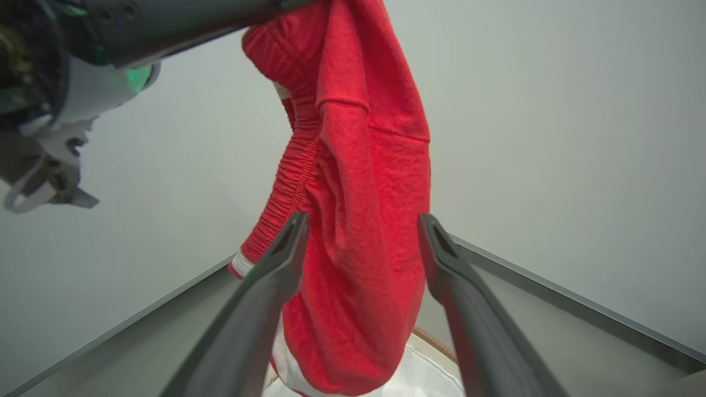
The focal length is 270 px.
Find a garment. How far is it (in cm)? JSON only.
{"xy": [358, 165], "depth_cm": 11.6}
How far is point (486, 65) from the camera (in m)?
0.493
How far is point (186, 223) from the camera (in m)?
0.515
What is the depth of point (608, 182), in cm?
45.4
